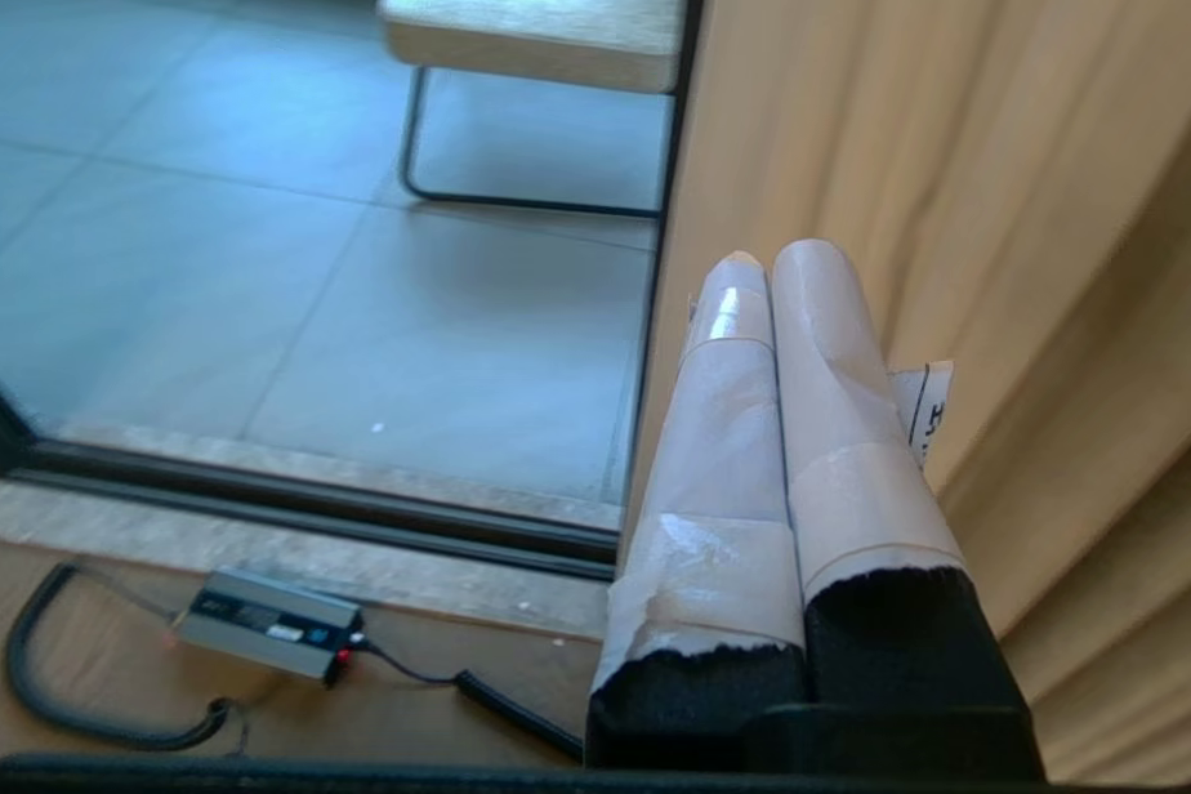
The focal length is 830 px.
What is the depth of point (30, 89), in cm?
181.8
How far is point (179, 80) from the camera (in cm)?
190.2
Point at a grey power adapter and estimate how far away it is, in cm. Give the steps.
Position in the image: (267, 623)
Edge pixels: (193, 599), (358, 650)
Span in pixels = √((358 − 193)² + (650 − 599)²) = 173 px
Actual span ≈ 23.5 cm
Distance from the camera = focal length × actual span / span in pixels = 830 × 23.5 / 173 = 112.7 cm
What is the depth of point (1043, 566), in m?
0.492
